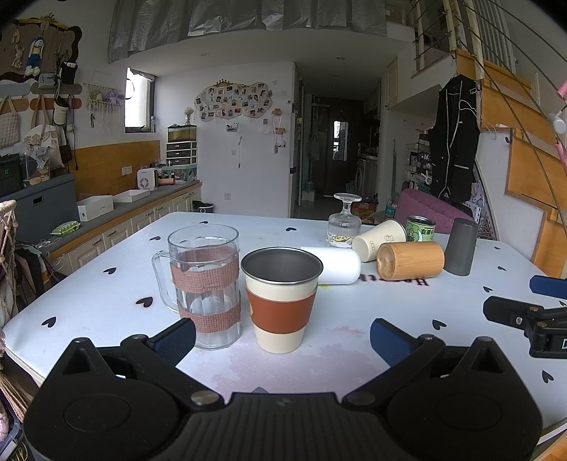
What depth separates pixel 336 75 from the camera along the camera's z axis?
273.7 cm

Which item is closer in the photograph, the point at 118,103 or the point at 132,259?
the point at 132,259

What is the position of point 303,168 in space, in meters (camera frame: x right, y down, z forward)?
(0.339, -1.488, 4.214)

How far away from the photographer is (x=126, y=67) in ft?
6.130

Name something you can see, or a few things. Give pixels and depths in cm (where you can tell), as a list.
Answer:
- white table [106, 294]: 37.5 cm
- bamboo cup [410, 260]: 43.0 cm
- glass mug [203, 284]
- white cup [335, 265]: 42.1 cm
- cream paper cup [379, 240]
- grey cup [461, 246]: 47.1 cm

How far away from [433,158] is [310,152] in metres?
3.372

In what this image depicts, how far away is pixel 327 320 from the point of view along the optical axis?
0.356m

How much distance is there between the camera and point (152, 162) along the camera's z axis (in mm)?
2785

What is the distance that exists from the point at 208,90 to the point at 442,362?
131.64 inches

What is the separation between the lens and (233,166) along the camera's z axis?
292.8 centimetres

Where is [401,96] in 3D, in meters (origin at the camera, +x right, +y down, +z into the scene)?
(1.031, -1.415, 1.820)

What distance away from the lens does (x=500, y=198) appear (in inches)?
29.26

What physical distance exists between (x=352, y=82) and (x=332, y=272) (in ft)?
11.891

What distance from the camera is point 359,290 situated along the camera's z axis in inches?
16.93

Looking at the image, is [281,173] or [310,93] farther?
[310,93]

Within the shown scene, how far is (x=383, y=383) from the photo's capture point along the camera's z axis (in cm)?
6.6

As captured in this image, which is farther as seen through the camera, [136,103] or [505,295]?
[136,103]

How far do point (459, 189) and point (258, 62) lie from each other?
2542mm
